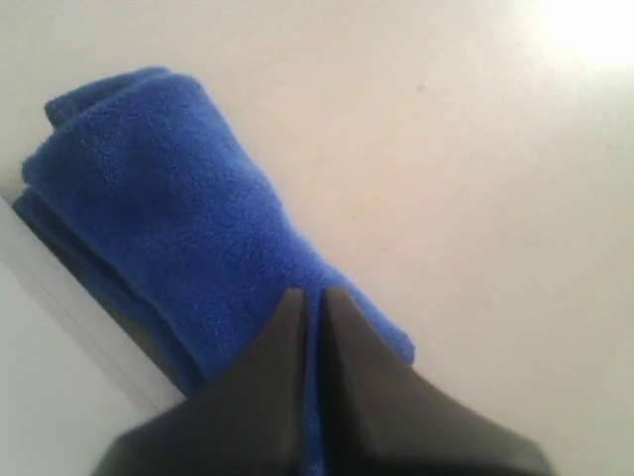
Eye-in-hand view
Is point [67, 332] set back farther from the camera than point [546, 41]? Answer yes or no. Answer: No
